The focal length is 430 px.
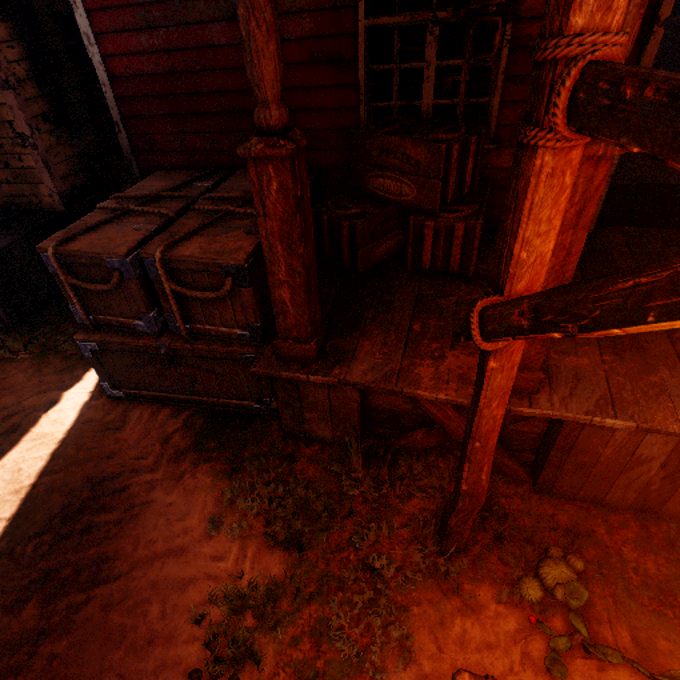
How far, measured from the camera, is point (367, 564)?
312 cm

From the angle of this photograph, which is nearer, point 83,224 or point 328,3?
point 83,224

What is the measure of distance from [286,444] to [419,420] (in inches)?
50.9

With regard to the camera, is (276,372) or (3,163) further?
(3,163)

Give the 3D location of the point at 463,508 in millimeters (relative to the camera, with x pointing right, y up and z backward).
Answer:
(781, -1087, -2736)

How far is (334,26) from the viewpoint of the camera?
4475 millimetres

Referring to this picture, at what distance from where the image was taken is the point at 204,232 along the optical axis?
3712mm

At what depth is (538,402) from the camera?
3.06 metres

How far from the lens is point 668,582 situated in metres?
3.02

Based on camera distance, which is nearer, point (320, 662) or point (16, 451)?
point (320, 662)

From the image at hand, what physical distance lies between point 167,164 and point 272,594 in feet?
17.9

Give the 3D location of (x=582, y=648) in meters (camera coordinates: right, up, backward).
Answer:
(1.54, -1.98, -2.74)

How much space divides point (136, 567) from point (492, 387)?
9.94ft

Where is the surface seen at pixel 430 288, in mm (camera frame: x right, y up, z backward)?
(860, 486, -4265)

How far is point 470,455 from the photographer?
2.42 meters

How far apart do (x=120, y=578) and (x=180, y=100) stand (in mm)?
5256

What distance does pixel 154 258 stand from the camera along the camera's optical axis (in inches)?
138

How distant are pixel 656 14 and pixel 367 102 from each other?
250 centimetres

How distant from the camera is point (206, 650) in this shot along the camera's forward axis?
2726mm

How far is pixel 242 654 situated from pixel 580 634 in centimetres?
216

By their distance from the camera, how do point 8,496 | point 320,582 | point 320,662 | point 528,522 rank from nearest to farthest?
1. point 320,662
2. point 320,582
3. point 528,522
4. point 8,496

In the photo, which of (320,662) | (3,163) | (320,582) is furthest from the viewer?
(3,163)

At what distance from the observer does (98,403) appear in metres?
4.62
